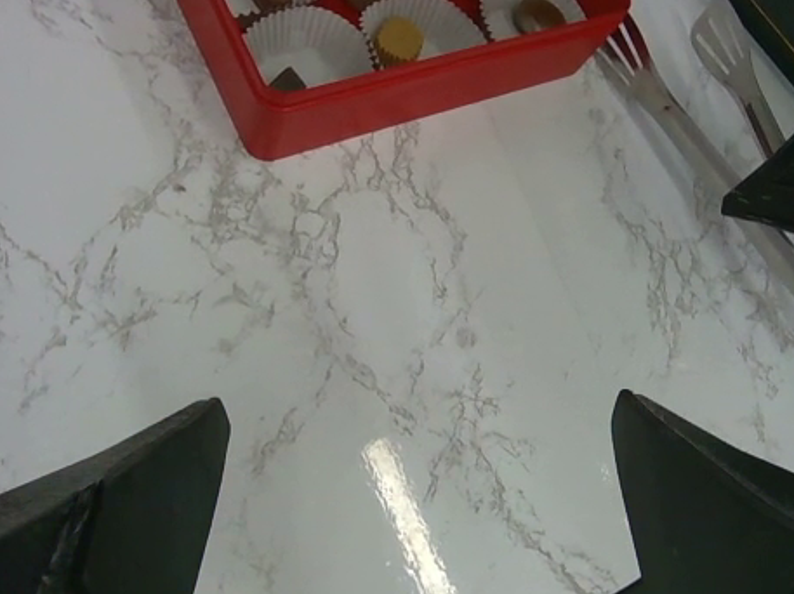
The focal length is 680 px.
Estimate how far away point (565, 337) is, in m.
0.42
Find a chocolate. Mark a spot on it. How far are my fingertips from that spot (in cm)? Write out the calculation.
Where the fingertips would meet: pixel (415, 414), depth ≈ 14.9 cm
Chocolate: pixel (398, 37), depth ≈ 40.4 cm
Forward = object depth - fingertip depth = 40.4 - 14.9 = 25.5 cm
Right of the fingertips ≈ -1.3 cm
Down from the fingertips ≈ -19.3 cm
Distance = √(forward² + right² + down²) = √(25.5² + (-1.3)² + (-19.3)²) = 32.0 cm
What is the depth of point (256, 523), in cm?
33.4
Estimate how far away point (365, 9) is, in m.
0.40
